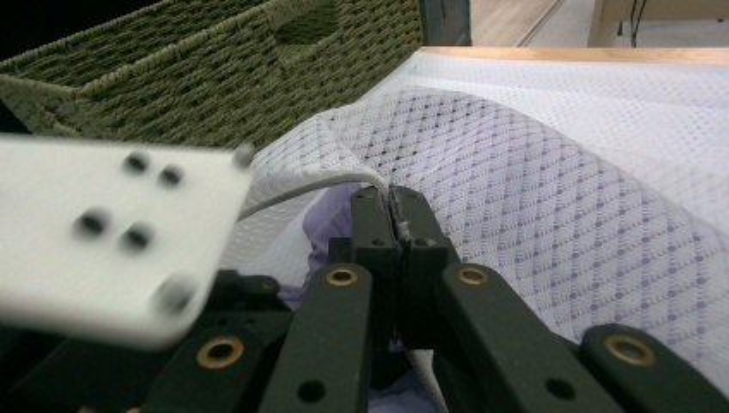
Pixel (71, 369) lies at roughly 78 millimetres from the camera.
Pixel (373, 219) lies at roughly 92 millimetres from the camera.
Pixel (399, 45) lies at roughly 430 millimetres from the camera.
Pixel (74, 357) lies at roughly 78 millimetres from the camera.
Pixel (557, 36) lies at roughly 1834 millimetres from the camera.
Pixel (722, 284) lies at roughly 133 millimetres from the camera.
